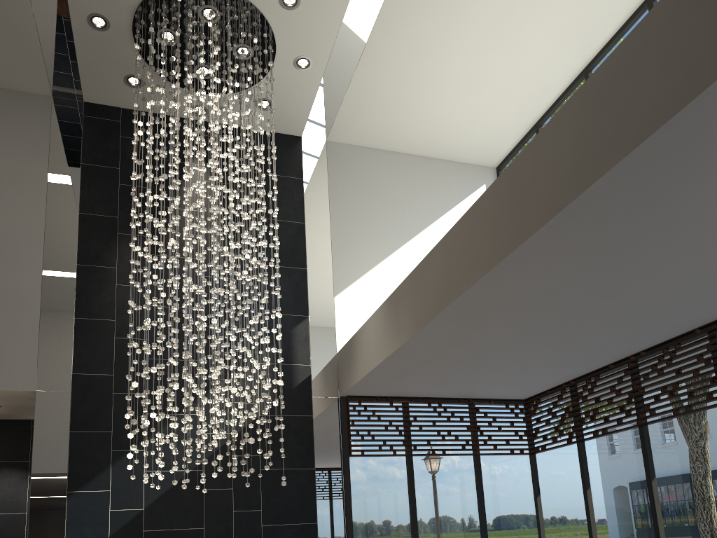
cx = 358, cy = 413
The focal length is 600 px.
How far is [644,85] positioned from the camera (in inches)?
96.6

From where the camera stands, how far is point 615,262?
3.56 metres

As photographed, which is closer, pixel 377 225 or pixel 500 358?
pixel 500 358

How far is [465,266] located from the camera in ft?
12.7

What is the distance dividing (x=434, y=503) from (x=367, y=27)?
4.73 metres

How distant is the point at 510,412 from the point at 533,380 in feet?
2.82

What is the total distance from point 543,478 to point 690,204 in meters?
4.33

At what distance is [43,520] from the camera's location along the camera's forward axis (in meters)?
5.39

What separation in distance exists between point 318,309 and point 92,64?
3194 mm

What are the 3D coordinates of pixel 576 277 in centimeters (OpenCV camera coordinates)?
(135, -85, 374)

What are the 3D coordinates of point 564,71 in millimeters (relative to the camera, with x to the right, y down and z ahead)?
(2148, -3571, 6288)

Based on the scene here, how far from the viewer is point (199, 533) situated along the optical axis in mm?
5776

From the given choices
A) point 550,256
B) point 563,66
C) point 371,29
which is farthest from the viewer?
point 563,66

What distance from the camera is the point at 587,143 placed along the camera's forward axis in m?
2.78

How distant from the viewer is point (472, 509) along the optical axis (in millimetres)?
6725

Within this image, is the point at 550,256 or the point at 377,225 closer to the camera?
the point at 550,256

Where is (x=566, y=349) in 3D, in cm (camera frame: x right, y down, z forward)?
(180, -56, 523)

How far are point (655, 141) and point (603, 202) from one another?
45 cm

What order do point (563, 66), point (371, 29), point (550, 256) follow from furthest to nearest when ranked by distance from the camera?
point (563, 66) → point (371, 29) → point (550, 256)

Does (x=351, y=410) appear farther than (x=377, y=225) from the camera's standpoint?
No

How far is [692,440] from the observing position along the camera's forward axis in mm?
4977

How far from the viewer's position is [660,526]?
5.27 m

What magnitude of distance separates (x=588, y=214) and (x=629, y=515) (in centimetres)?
355
